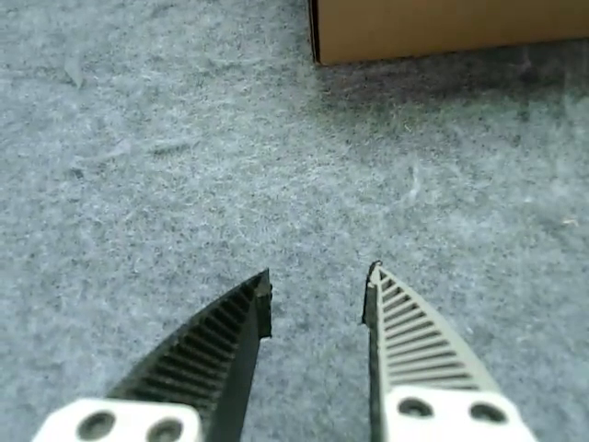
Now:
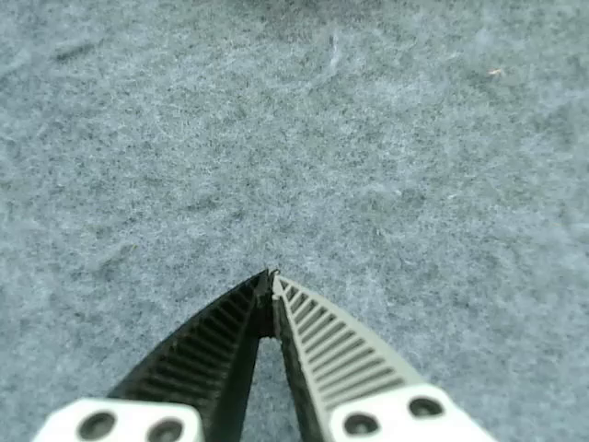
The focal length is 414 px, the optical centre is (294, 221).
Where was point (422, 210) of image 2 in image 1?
[492, 348]
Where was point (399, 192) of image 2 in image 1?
[469, 326]
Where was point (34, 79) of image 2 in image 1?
[130, 169]
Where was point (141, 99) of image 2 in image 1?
[225, 200]
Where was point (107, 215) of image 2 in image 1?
[175, 306]
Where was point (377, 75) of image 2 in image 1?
[453, 207]
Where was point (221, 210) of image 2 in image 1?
[286, 317]
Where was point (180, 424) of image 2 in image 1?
on the gripper
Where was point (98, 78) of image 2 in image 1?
[189, 176]
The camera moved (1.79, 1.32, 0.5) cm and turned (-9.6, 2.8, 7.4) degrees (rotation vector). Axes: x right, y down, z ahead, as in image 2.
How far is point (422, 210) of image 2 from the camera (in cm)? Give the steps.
In image 1: (492, 348)
Lens distortion: small
Without the rotation = (492, 348) rotated by (9.6, -2.8, -7.4) degrees = (472, 250)
Shift in x = 472 - 422 = 50 px
Pixels from centre = 472 - 294 = 178 px
Depth = (focal length × move right - pixels from centre × move ahead) / shift = (414 × 1.79 - 178 × 0.5) / 50 = (741.06 - 89) / 50 = 652.06 / 50 = 13.0 cm
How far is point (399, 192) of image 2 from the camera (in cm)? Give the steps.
In image 1: (469, 326)
Lens distortion: small
Without the rotation = (469, 326) rotated by (9.6, -2.8, -7.4) degrees = (449, 232)
Shift in x = 449 - 399 = 50 px
Pixels from centre = 449 - 294 = 155 px
Depth = (focal length × move right - pixels from centre × move ahead) / shift = (414 × 1.79 - 155 × 0.5) / 50 = (741.06 - 77.5) / 50 = 663.56 / 50 = 13.3 cm
